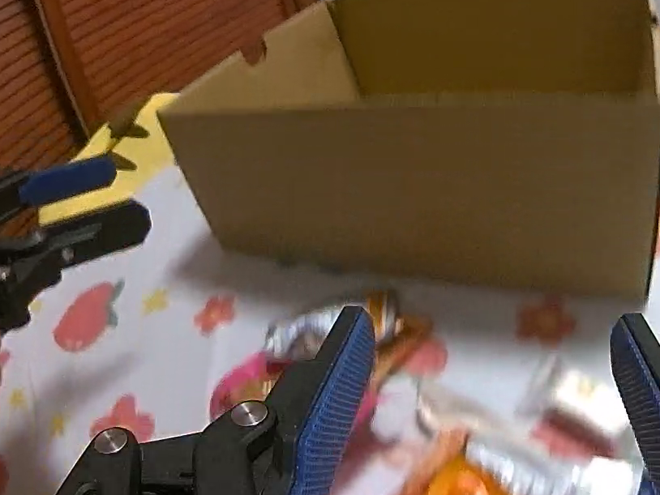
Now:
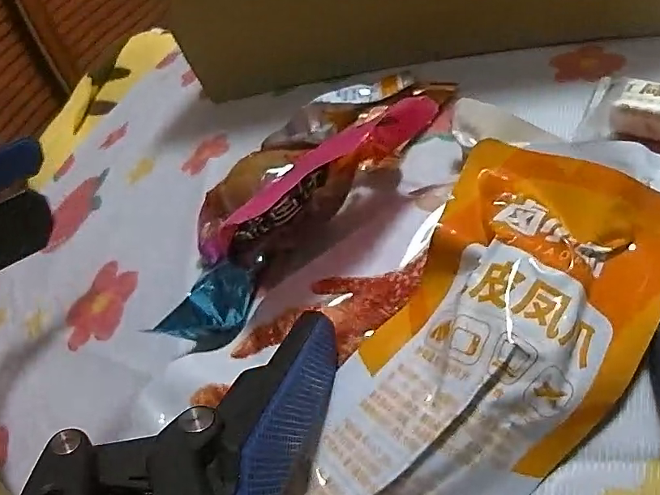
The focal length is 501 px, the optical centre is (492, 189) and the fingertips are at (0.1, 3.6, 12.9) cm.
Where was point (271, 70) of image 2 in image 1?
[277, 245]
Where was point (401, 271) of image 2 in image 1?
out of view
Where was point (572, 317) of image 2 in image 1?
out of view
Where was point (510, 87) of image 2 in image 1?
[476, 333]
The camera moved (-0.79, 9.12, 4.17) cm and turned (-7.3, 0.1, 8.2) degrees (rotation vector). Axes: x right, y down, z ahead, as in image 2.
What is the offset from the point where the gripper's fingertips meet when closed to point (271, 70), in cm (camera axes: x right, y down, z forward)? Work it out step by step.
In image 1: (277, 245)
Lens distortion: too large to triangulate
Estimated depth ≈ 27.6 cm
Right of the camera ≈ -13.4 cm
Down from the camera ≈ -7.2 cm
Offset = (right, down, depth) - fingertips = (-13.4, -7.2, 27.6) - (0.1, 3.6, 12.9) = (-13.5, -10.8, 14.7) cm
Would closing now pinch that exact spot? no
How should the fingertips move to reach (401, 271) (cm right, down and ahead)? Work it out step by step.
In image 1: out of view, so can't triangulate
Estimated depth ≈ 13.6 cm
Right of the camera = (x - centre x) * depth / focal length = (401 - 492) * 13.6 / 501 = -2.5 cm
Down from the camera = (y - centre y) * depth / focal length = (271 - 189) * 13.6 / 501 = 2.2 cm
Offset = (right, down, depth) - fingertips = (-2.5, 2.2, 13.6) - (0.1, 3.6, 12.9) = (-2.6, -1.4, 0.7) cm
Would closing now pinch that exact spot? maybe
